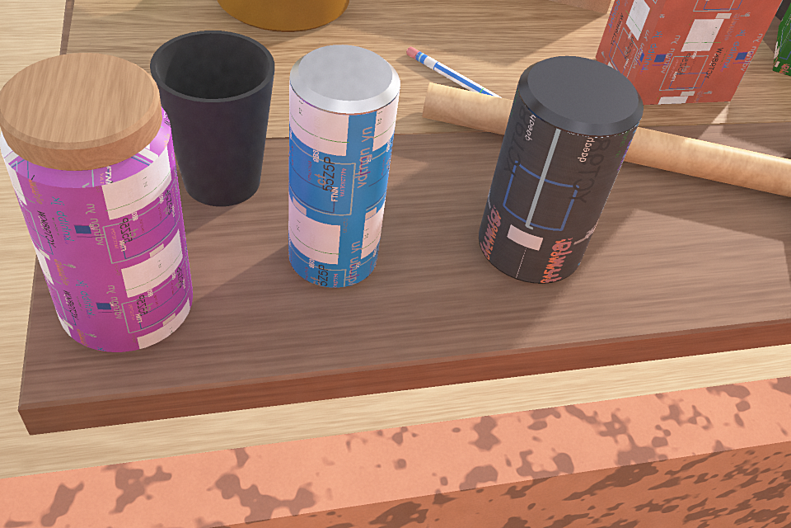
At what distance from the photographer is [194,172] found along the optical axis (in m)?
0.474

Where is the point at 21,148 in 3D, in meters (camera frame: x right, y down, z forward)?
(-0.150, -0.046, 0.318)

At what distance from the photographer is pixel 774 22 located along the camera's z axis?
0.724m

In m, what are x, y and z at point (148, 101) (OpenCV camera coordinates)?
(-0.104, -0.069, 0.335)

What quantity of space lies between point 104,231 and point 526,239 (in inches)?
8.97

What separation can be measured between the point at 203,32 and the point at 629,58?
1.043 feet

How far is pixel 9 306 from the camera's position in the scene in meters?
1.498

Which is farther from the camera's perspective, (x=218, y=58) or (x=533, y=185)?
(x=218, y=58)

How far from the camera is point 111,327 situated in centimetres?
39.5

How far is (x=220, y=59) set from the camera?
478mm

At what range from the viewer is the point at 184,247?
1.321 feet

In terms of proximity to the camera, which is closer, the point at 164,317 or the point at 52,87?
the point at 52,87

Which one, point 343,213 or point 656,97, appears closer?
point 343,213

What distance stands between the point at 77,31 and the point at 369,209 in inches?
12.82

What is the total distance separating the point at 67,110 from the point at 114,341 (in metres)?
0.129

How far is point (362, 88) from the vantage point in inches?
14.57

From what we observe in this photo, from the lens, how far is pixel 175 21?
0.623 m

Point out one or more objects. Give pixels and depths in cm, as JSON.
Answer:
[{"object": "jar", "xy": [99, 196], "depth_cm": 33.1}, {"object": "cup", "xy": [216, 127], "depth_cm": 44.0}]
